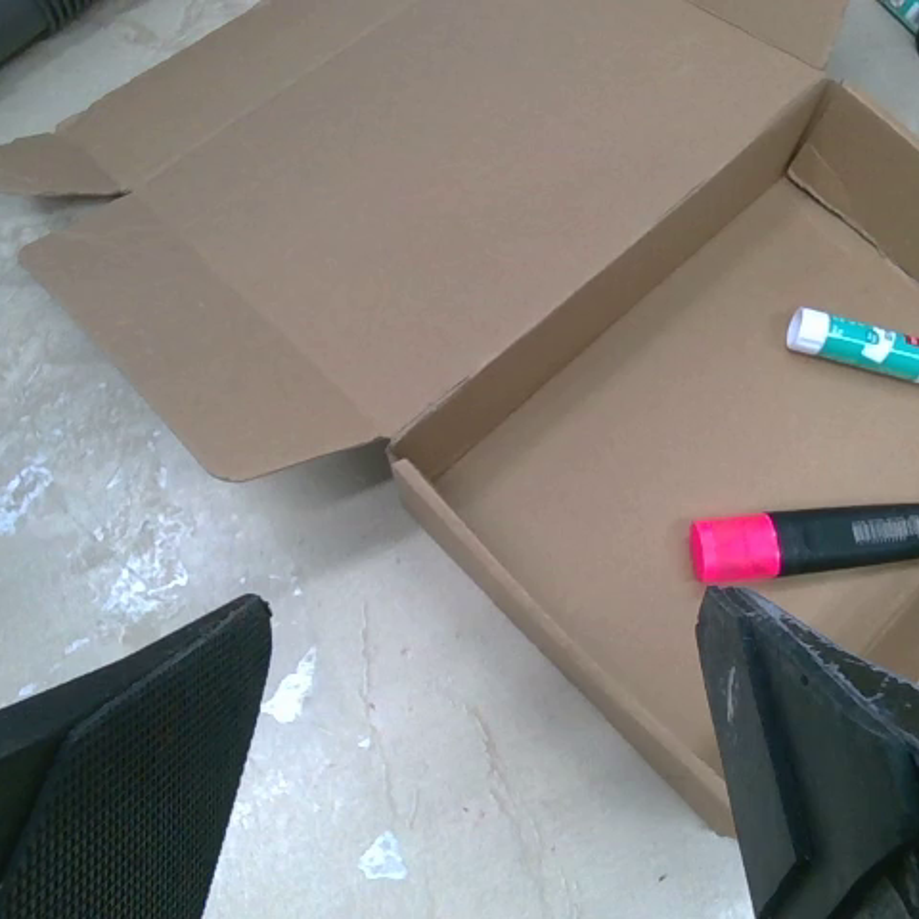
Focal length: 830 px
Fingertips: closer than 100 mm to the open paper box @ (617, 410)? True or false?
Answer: false
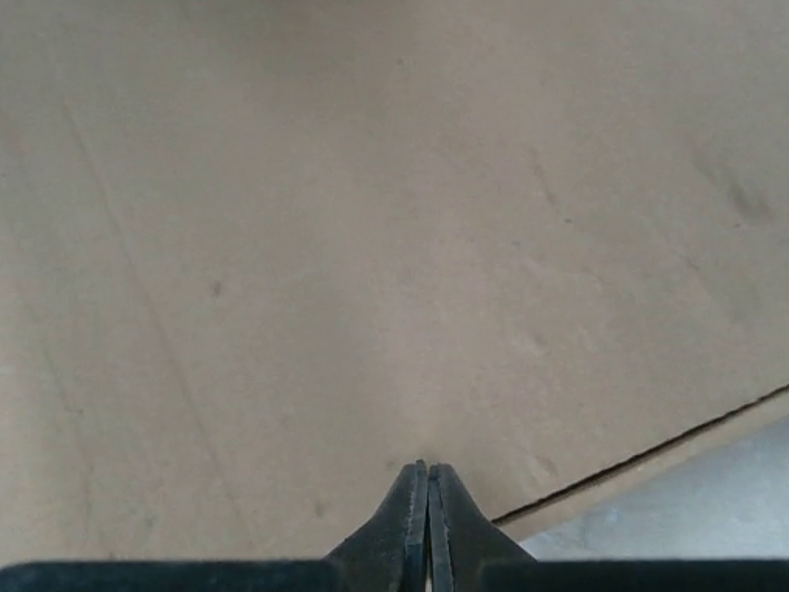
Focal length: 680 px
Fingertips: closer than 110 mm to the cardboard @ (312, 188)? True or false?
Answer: true
